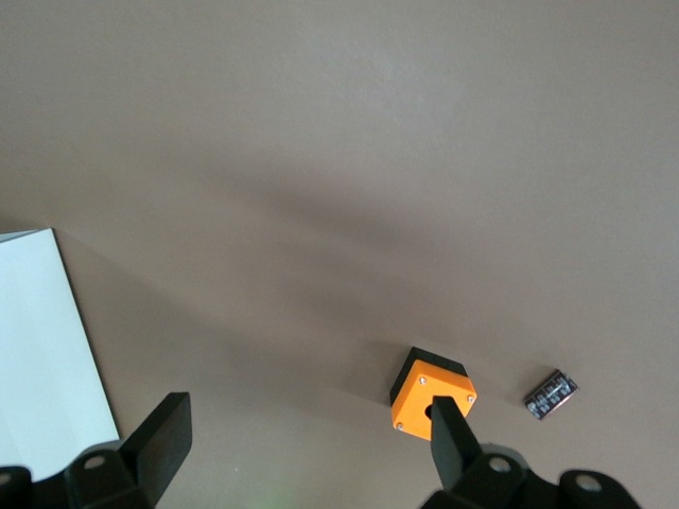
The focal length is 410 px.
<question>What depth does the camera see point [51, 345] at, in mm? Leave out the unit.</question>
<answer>462</answer>
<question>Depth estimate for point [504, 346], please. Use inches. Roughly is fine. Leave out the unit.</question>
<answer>20</answer>
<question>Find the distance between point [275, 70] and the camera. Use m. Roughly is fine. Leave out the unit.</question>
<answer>0.43</answer>
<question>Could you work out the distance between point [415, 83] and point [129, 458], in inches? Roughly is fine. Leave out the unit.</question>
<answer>16</answer>
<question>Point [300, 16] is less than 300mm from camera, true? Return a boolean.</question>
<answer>False</answer>
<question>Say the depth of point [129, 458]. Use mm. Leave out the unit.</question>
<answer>115</answer>
